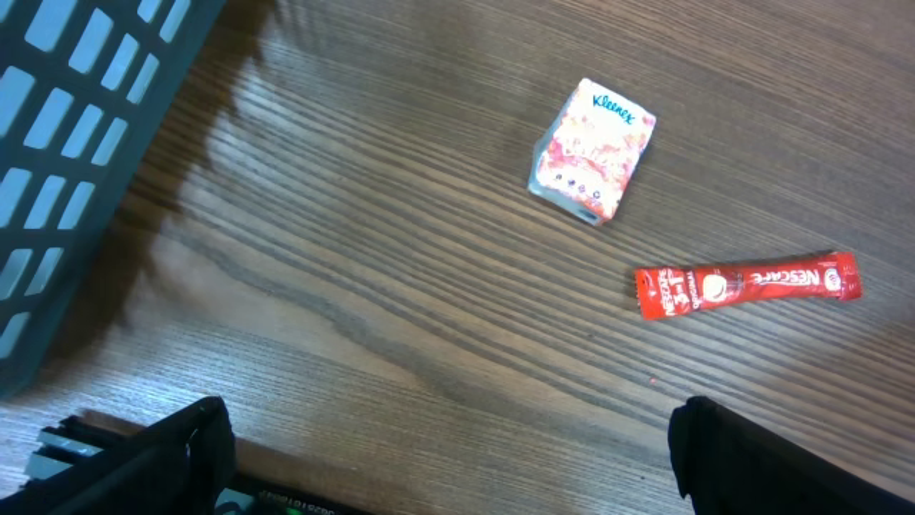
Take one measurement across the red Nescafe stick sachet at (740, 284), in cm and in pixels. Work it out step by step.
Actual size ≈ 15.1 cm
Edge pixels: (637, 295), (858, 273)
Size in the image = √((858 - 637)² + (295 - 273)²) = 222 px
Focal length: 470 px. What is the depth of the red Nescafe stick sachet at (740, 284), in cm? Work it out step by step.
Distance from the camera = focal length × actual size / size in the image = 470 × 15.1 / 222 = 32.0 cm
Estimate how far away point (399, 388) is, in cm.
29.4
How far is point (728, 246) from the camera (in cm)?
31.3
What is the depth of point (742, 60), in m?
0.317
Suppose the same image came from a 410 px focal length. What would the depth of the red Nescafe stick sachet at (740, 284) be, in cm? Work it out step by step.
Distance from the camera = focal length × actual size / size in the image = 410 × 15.1 / 222 = 27.9 cm
